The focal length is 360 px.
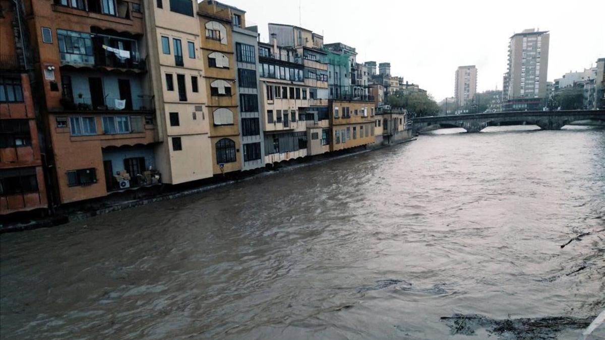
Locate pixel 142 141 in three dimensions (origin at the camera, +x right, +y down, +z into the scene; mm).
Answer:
(-10519, -1894, 23453)

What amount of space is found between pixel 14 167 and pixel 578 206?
95.2ft

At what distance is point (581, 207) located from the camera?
60.8 ft

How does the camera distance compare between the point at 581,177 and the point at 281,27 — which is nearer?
the point at 581,177

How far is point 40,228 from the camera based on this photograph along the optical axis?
59.0 ft

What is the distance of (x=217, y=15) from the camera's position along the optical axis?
27.7m

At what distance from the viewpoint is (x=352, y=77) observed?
61719mm

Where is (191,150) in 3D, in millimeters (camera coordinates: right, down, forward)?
(-8075, -1392, 25844)

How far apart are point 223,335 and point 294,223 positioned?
9.39 meters

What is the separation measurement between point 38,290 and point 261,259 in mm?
7538

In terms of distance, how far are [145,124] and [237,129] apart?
25.6 feet

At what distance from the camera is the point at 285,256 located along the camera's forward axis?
13.9m

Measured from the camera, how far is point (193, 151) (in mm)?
26000

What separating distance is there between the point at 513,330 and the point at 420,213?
11.5 m

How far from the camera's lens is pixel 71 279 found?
12.7 m

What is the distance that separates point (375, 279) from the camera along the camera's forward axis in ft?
37.7

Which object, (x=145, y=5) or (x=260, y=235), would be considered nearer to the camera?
(x=260, y=235)

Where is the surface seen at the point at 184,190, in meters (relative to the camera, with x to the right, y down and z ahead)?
(-8.39, 1.47, 25.36)

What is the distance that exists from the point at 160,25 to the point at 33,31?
7.16m

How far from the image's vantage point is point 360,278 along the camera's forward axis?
11625 millimetres

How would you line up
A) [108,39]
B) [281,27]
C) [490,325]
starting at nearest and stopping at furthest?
[490,325] → [108,39] → [281,27]

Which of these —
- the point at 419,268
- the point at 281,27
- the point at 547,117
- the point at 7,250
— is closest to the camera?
the point at 419,268
